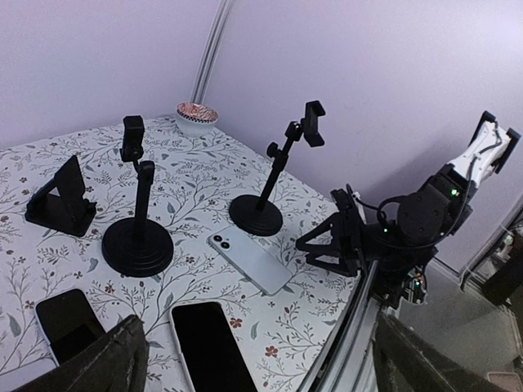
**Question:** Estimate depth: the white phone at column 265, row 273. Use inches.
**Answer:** about 17.5 inches

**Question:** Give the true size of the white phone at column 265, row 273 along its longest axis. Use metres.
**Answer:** about 0.145 metres

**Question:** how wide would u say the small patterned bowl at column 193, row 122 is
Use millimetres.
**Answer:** about 109 millimetres

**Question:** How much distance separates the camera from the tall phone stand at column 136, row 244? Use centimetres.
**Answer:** about 37.6 centimetres

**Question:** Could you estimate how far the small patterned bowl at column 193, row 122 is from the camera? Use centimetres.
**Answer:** about 69.6 centimetres

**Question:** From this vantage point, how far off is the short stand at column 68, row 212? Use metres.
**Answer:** about 0.340 metres

